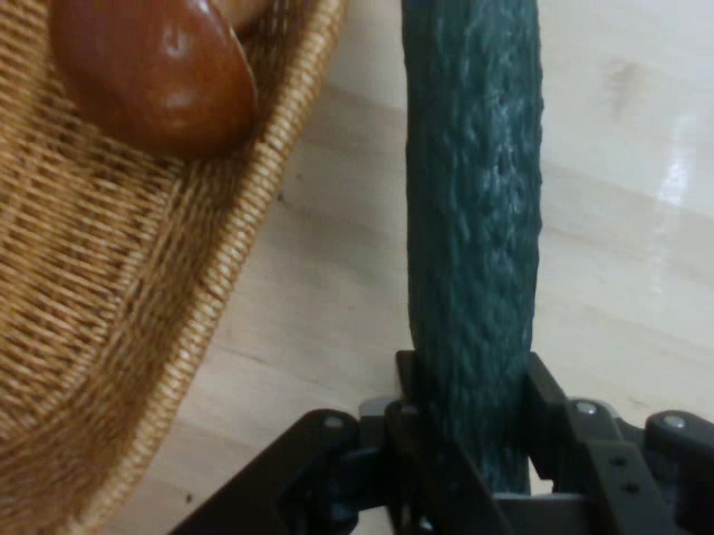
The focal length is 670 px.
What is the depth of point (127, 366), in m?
0.248
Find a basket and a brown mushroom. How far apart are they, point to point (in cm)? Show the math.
Basket: pixel (125, 244), depth ≈ 25.5 cm
Brown mushroom: pixel (154, 71), depth ≈ 19.6 cm
Offset across the image ≈ 5.6 cm
Depth offset = 25.5 − 19.6 = 5.9 cm
Distance = √(offset across the image² + depth offset²) = √(5.6² + 5.9²) = 8.1 cm
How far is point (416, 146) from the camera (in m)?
0.151
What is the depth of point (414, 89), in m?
0.148
